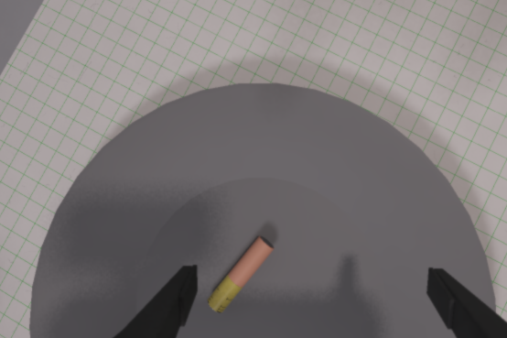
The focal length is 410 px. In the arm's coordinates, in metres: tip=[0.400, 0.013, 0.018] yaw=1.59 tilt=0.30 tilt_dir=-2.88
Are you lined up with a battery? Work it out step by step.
Battery: pixel (240, 274)
Spot straight below the gripper: (313, 238)
Gap right in the picture ≈ -0.038 m
Gap up in the picture ≈ -0.017 m
Picture right, in the arm's axes = (cos(yaw), sin(yaw)) = (cos(1.59), sin(1.59)) = (-0.019, 1.000)
Picture up, in the arm's axes = (-sin(yaw), cos(yaw)) = (-1.000, -0.019)
Move = gap right · picture right + gap up · picture up = -0.038 · (-0.019, 1.000) + (-0.017) · (-1.000, -0.019) = (0.018, -0.038) m
Target = tip + move = (0.400, 0.013) + (0.018, -0.038) = (0.418, -0.025) m
Length of the move = √(0.018² + (-0.038)²) = 0.042 m
Lined up (within 0.02 m)? 0.042 ≥ 0.02, so no
